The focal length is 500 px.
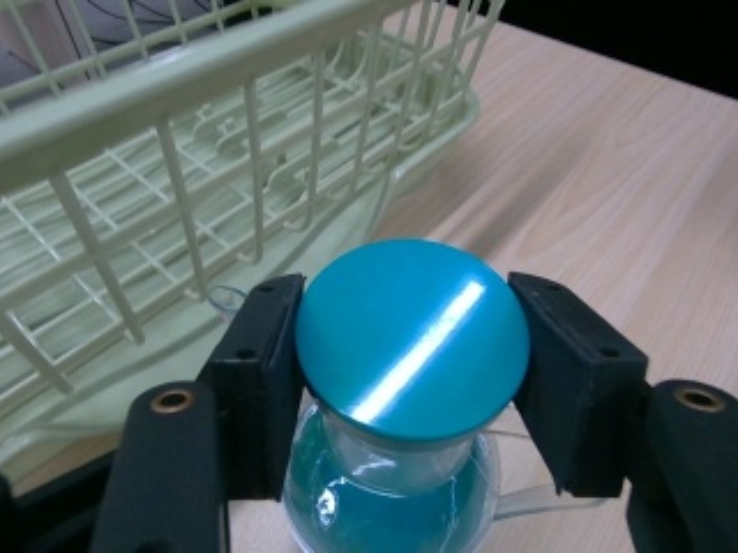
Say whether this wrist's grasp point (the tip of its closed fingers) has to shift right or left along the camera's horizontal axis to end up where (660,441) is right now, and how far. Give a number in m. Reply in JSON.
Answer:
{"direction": "right", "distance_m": 0.027}

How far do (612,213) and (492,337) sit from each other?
0.282 metres

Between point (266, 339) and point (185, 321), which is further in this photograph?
point (185, 321)

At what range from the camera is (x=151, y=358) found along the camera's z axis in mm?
232

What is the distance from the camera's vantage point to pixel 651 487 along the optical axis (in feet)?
0.215

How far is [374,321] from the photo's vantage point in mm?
79

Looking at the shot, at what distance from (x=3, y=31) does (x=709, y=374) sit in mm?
2008

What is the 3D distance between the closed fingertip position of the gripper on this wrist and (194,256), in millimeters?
102

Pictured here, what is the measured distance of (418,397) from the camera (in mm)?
72

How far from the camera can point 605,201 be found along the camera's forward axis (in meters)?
0.328

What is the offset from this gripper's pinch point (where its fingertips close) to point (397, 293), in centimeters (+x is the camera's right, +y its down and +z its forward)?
(-0.4, -0.5, -3.1)

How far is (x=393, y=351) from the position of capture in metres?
0.076

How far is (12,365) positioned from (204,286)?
9.1 cm

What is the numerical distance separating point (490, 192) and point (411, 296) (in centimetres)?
26.6

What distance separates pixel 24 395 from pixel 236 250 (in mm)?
87

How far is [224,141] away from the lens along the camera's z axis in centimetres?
29.6

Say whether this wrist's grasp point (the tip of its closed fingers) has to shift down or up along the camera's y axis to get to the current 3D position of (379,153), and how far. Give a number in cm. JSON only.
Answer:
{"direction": "up", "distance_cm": 6.8}

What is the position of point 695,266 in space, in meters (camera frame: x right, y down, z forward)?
(0.191, -0.006, 0.292)

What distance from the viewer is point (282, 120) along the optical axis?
324 mm

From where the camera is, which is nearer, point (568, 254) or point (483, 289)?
point (483, 289)

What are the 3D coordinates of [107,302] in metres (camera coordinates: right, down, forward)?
(-0.118, 0.012, 0.225)

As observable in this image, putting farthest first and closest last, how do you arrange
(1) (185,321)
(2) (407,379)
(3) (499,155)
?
(3) (499,155), (1) (185,321), (2) (407,379)

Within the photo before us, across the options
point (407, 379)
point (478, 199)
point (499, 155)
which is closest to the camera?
point (407, 379)

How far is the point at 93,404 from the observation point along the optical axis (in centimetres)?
19.9

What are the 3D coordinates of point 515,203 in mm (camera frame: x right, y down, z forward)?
(95, -47, 324)

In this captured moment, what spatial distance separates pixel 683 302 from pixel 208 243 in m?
0.256

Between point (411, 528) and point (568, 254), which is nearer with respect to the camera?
point (411, 528)
